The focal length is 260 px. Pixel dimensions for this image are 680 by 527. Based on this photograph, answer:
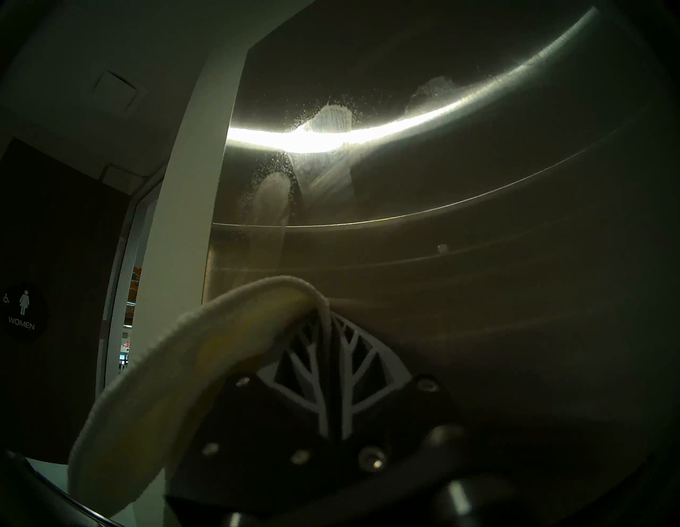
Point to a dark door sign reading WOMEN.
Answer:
(22, 312)

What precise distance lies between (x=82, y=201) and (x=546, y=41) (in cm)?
199.8

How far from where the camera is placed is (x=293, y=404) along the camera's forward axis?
2.58 inches

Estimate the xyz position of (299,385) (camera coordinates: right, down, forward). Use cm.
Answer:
(-1.2, 4.1, 8.2)

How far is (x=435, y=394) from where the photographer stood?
6.6 cm

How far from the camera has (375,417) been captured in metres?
0.060

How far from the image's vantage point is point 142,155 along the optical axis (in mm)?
1365

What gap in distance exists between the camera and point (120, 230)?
1.463 meters

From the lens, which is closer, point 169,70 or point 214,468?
point 214,468

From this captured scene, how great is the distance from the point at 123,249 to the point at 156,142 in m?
0.694

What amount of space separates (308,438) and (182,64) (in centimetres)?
155.0

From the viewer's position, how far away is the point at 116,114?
3.795 ft

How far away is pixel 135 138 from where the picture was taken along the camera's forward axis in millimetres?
1283

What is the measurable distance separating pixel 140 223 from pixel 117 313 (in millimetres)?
623

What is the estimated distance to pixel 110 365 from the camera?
4.059 ft

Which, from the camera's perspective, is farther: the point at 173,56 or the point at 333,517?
the point at 173,56

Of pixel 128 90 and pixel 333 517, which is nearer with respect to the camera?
pixel 333 517

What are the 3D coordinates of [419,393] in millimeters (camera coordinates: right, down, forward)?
(23, 36, 67)
